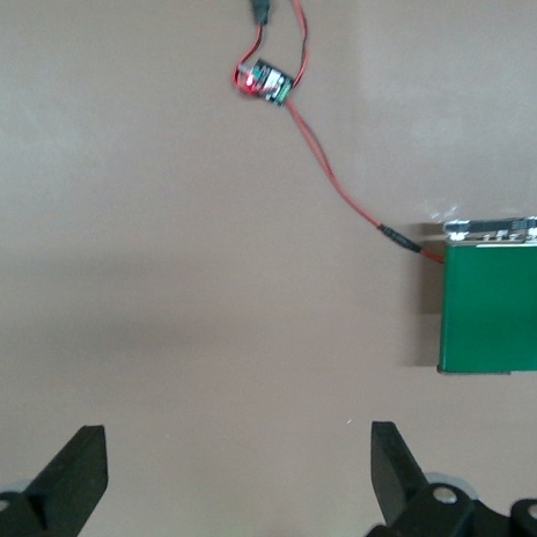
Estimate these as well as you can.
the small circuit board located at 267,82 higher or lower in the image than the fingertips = Higher.
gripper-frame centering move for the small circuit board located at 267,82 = 0.7 cm to the right and 24.0 cm up.
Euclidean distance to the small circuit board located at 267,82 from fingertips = 44.7 cm.
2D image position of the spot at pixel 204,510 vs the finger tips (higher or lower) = Lower.
